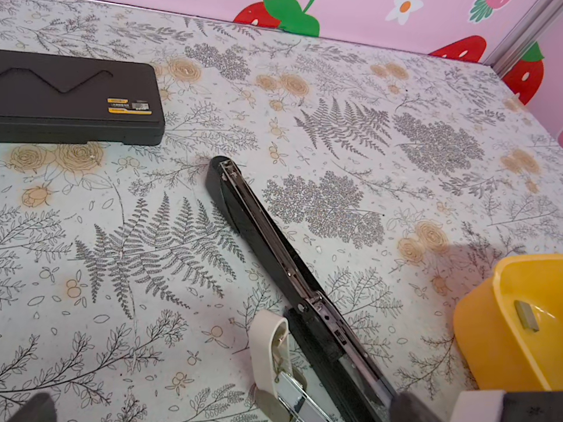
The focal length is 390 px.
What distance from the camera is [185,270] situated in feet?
1.009

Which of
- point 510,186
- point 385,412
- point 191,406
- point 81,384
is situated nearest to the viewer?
point 81,384

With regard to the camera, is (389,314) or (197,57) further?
(197,57)

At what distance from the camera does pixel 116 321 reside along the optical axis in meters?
0.265

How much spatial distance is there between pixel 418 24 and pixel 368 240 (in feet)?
1.546

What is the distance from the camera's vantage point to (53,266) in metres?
0.266

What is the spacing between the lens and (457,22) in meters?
0.734

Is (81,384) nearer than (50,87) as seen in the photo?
Yes

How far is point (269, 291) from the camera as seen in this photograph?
329 mm

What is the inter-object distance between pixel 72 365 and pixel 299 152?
0.296 m

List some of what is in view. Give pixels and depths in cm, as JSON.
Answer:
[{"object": "open white stapler", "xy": [287, 386], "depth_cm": 27.2}]

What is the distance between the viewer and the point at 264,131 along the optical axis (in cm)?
43.7

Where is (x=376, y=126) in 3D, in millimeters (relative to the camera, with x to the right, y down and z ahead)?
(119, -104, 529)

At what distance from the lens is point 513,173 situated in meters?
0.593

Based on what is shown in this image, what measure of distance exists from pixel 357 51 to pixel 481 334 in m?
0.437

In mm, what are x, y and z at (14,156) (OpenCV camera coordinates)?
(-225, -42, 297)

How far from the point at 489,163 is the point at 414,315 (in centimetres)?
30.5

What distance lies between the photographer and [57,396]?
22.8cm
